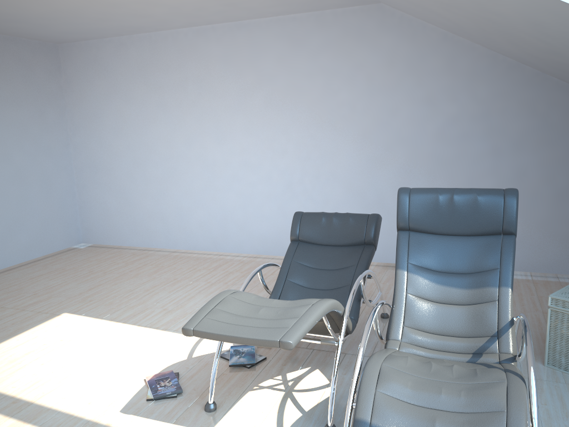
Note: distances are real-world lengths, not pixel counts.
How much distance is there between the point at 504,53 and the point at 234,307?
150 inches

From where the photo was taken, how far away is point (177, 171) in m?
6.64

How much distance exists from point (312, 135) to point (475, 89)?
1.85 metres

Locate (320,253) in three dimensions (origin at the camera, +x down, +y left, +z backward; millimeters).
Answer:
(326, -290, -3984)

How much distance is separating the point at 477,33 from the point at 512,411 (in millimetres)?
3474

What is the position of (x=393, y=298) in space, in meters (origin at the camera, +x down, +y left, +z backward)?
(0.53, -0.67, -3.04)

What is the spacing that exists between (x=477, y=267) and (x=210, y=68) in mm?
4382

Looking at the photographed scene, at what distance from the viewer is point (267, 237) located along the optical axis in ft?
20.8

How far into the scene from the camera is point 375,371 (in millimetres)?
2312

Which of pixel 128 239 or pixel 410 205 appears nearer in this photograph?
pixel 410 205

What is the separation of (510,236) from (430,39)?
116 inches

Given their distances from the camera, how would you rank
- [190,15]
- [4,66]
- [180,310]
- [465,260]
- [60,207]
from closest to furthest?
[465,260] → [180,310] → [190,15] → [4,66] → [60,207]

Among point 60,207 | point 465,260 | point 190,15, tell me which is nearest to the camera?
point 465,260

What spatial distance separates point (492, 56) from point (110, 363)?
4.56m

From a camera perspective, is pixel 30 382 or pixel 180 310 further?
pixel 180 310

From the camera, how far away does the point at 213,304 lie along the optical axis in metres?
2.80

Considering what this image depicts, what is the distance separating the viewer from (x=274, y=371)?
3.46m

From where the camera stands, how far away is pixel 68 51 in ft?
22.7

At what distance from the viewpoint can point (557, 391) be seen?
307 cm

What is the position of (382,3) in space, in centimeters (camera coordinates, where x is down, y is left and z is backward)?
(-225, -105, -528)

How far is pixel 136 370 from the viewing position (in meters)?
3.56

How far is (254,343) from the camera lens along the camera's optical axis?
2417 mm

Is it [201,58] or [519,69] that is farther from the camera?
[201,58]
